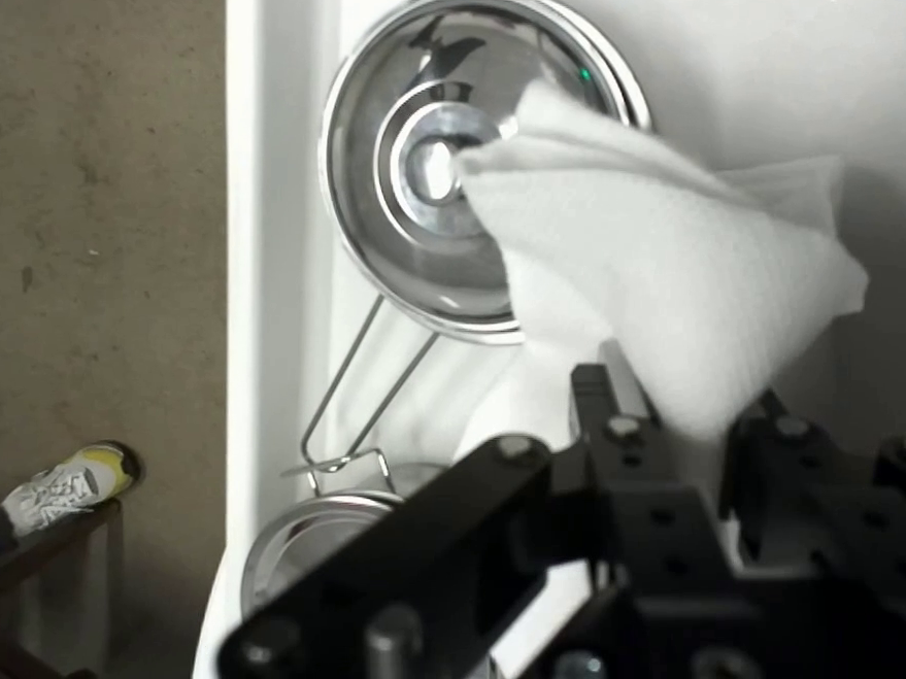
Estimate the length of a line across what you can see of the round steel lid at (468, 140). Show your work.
Real span ≈ 9.5 cm
Edge pixels: (379, 287), (554, 1)
Span in the image = √((554 − 379)² + (287 − 1)²) = 335 px
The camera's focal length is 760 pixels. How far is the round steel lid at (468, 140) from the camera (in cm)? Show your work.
Depth = focal length × real span / span in the image = 760 × 9.5 / 335 = 21.6 cm
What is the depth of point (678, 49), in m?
0.213
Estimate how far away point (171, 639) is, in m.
1.512
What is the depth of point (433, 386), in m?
0.272
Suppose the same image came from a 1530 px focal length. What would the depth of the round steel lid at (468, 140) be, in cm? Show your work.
Depth = focal length × real span / span in the image = 1530 × 9.5 / 335 = 43.4 cm
